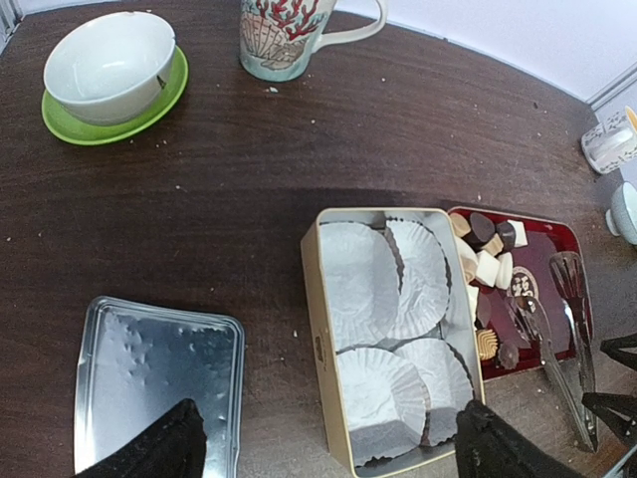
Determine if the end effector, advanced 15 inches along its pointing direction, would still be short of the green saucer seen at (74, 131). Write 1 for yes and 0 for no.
0

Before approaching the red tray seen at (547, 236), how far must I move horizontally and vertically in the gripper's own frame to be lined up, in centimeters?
right by 27.9 centimeters, down by 4.9 centimeters

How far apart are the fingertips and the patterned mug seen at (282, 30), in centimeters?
around 29.2 centimeters

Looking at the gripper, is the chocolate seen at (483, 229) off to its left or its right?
right

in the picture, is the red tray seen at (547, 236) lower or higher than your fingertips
higher

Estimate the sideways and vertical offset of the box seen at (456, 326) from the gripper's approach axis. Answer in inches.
right by 4.1 inches, down by 3.0 inches

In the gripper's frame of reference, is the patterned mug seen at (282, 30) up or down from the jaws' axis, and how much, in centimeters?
up by 15.9 centimeters

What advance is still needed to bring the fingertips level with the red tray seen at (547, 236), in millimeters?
around 282 millimeters

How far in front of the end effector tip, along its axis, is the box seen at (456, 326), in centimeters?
around 14.8 centimeters

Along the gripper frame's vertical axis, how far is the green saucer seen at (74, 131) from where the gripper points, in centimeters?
up by 8.9 centimeters

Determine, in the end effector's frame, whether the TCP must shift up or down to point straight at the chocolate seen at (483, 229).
down

